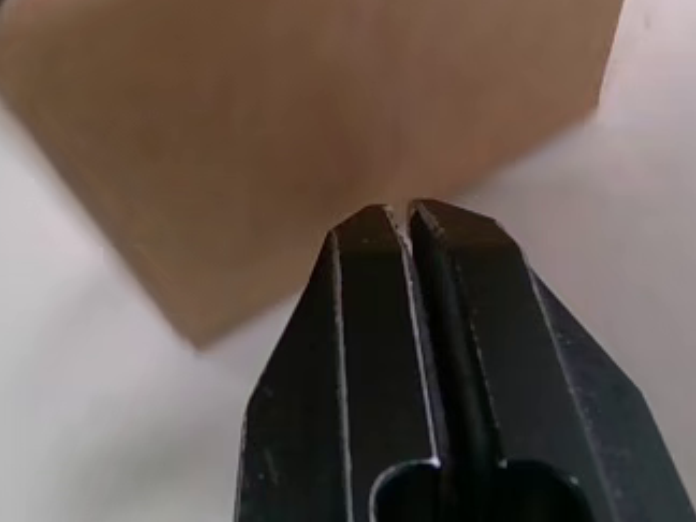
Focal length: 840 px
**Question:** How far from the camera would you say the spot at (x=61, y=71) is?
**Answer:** 2.4 in

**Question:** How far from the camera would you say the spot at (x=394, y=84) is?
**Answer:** 3.4 in

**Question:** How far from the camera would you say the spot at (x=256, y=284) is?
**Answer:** 4.1 in

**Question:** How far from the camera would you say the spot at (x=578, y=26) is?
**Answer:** 3.7 in

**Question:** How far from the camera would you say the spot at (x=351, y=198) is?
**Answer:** 3.8 in

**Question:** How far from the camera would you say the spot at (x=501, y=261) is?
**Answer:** 3.0 in

